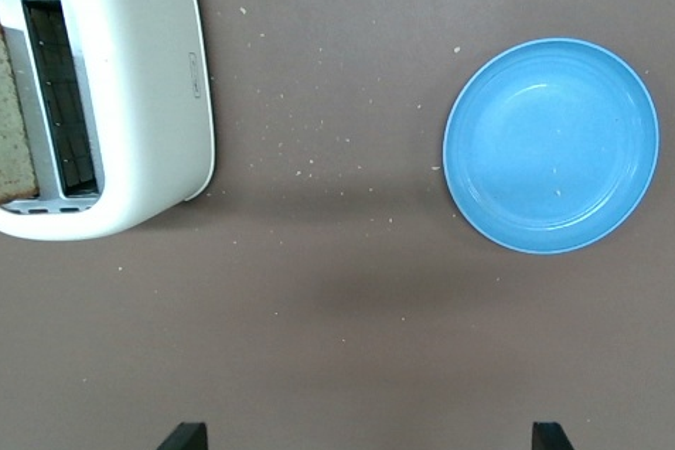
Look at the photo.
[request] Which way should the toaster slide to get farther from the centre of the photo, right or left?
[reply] left
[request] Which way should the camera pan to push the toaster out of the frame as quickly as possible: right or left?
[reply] right
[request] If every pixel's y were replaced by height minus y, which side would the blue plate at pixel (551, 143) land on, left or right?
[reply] right
